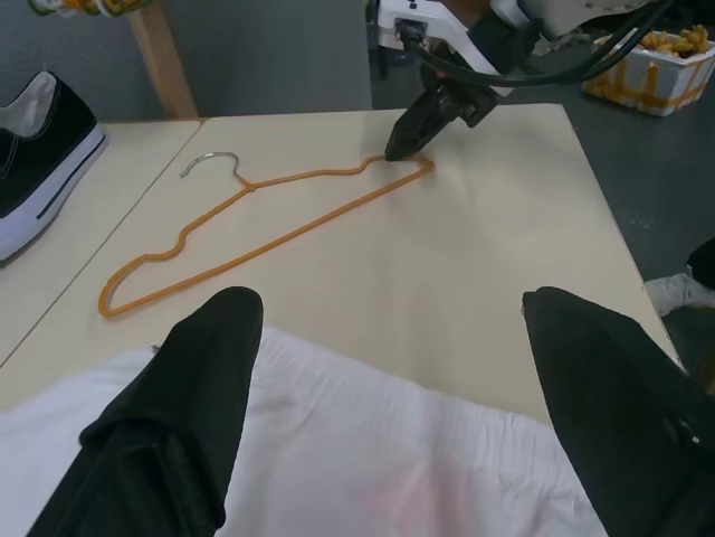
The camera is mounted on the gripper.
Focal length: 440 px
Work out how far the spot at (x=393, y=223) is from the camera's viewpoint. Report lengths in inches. Approximately 12.6 in.
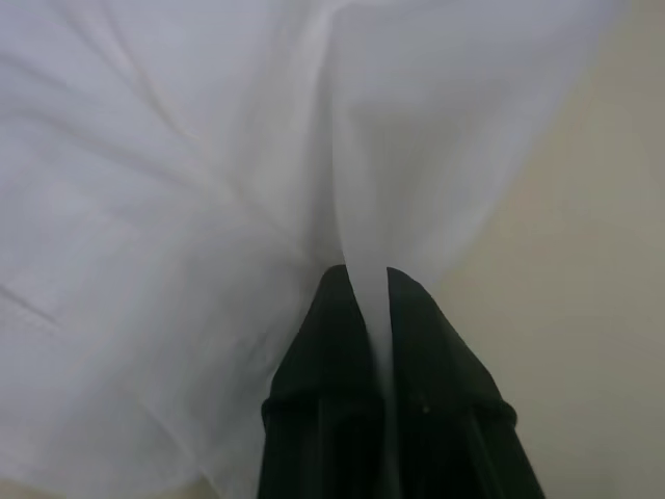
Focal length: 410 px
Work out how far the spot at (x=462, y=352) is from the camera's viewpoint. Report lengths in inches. Approximately 2.5 in.
